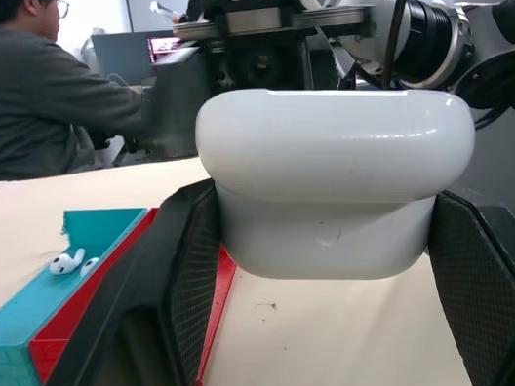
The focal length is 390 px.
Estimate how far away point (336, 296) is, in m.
0.278
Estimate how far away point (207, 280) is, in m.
0.083
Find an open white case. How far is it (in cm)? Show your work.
Position in the image: (335, 188)
Opposite edges: (215, 184), (448, 185)
Size in pixels = √((448 - 215)² + (185 - 184)²) = 233 px
Real size ≈ 4.7 cm
Distance from the camera = focal length × real size / size in pixels = 390 × 4.7 / 233 = 7.9 cm
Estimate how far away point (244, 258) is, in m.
0.094
